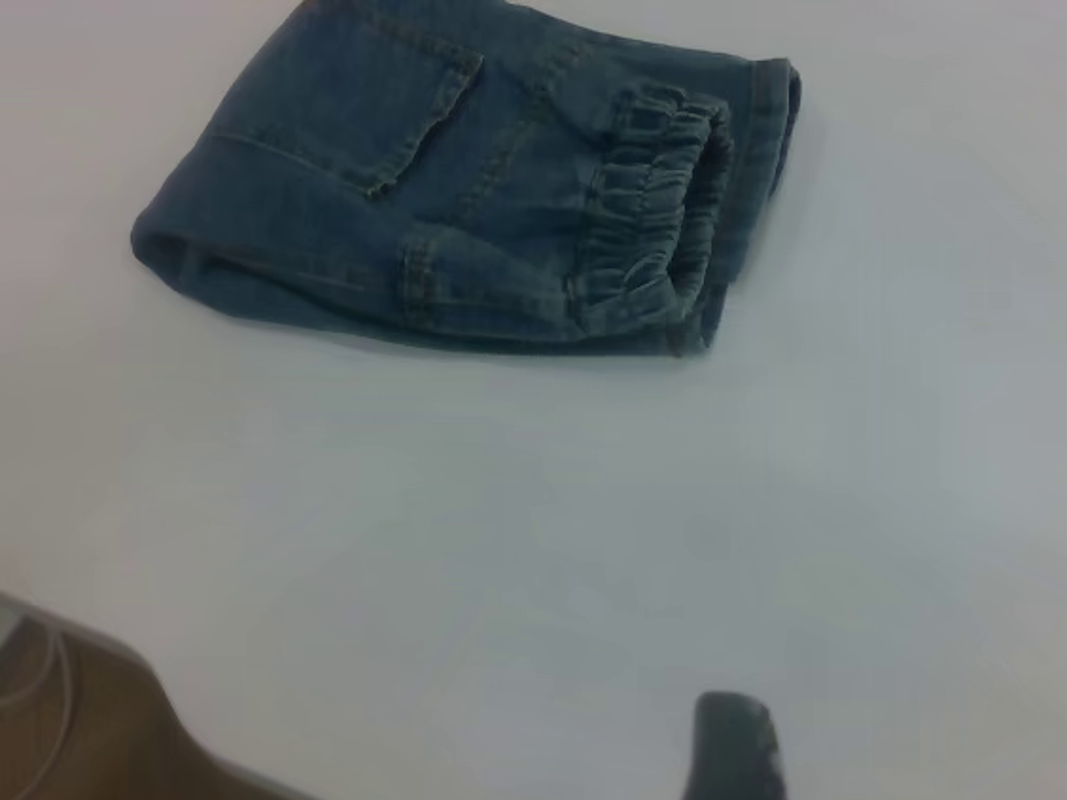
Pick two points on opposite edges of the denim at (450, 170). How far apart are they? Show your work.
Actual size ≈ 24.9 cm
Edge pixels: (202, 135), (758, 214)
Size in pixels = √((758 - 202)² + (214 - 135)²) = 562 px
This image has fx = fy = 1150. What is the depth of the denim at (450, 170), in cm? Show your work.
Depth = focal length × actual size / size in pixels = 1150 × 24.9 / 562 = 51.0 cm
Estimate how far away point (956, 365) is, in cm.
50.8
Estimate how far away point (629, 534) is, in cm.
45.3
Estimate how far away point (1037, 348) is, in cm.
51.3
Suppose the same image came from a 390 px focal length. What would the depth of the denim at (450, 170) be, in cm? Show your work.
Depth = focal length × actual size / size in pixels = 390 × 24.9 / 562 = 17.3 cm
